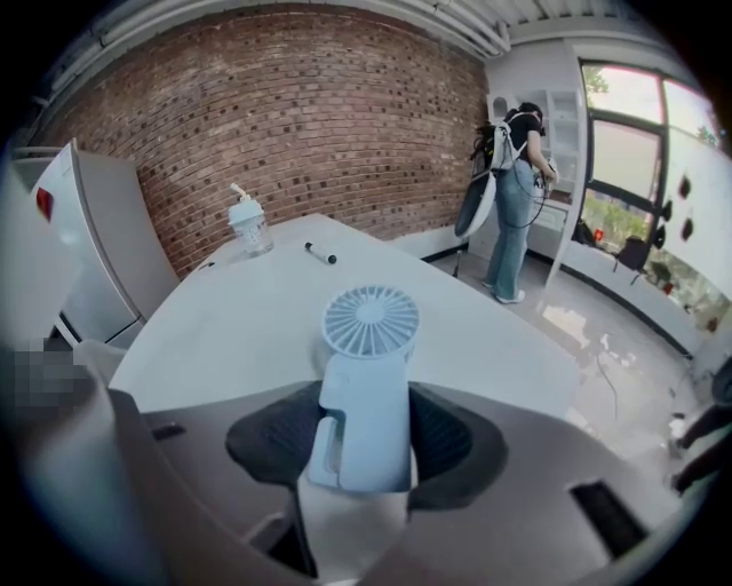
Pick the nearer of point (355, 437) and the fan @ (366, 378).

point (355, 437)

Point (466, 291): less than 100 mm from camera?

no

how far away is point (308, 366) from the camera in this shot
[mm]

approximately 139 mm

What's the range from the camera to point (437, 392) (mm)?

approximately 90 mm

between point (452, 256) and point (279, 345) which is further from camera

point (452, 256)

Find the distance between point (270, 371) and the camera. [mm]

approximately 138 mm

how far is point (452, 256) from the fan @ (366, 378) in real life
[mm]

approximately 2191 mm

